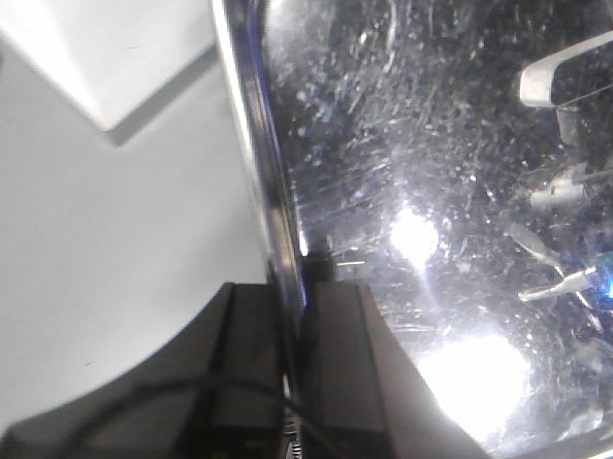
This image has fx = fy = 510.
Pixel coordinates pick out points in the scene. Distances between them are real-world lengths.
Going straight from the point at (x=395, y=435) to the point at (x=378, y=171) covers 4 inches.
The shallow silver tray at (x=431, y=191) lies at roughly 6 inches from the camera.
Between the point at (x=88, y=205) and the point at (x=580, y=251), the one lying at greater depth is the point at (x=88, y=205).
Comparing the point at (x=395, y=435) and the point at (x=378, y=171), the more distant object is the point at (x=378, y=171).
